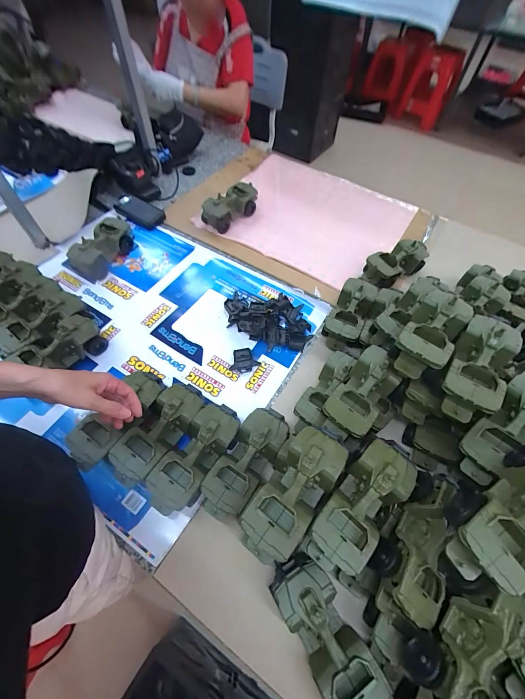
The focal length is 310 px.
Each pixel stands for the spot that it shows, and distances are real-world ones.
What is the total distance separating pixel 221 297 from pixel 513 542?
67.1 cm

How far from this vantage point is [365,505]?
41.6 cm

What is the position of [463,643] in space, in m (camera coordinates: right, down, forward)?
(0.241, 0.352, 0.365)

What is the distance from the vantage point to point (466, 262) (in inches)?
32.83

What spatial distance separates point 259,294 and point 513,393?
0.54m

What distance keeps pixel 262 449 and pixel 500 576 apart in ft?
1.10

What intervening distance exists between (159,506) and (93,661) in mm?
873

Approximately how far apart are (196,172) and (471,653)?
4.169 feet

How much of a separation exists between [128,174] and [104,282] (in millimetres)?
388

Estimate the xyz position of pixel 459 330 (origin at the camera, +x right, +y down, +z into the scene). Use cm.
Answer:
(34.1, -3.2, 52.9)

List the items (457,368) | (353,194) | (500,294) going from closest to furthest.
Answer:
(457,368) → (500,294) → (353,194)

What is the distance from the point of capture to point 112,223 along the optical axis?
2.563ft

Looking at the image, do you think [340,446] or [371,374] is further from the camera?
[371,374]

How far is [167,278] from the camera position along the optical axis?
2.619 feet

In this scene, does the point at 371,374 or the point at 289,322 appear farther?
the point at 289,322

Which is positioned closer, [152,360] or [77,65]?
[152,360]

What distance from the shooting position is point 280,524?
0.42 m

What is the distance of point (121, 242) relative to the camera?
80.0 cm

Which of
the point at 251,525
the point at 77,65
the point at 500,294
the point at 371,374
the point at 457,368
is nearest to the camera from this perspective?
the point at 251,525

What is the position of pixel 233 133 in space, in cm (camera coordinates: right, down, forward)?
(-12.4, -92.4, 130.4)

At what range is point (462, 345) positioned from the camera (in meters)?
0.52

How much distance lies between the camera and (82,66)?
1233 mm

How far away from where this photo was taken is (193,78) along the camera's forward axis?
1.13m
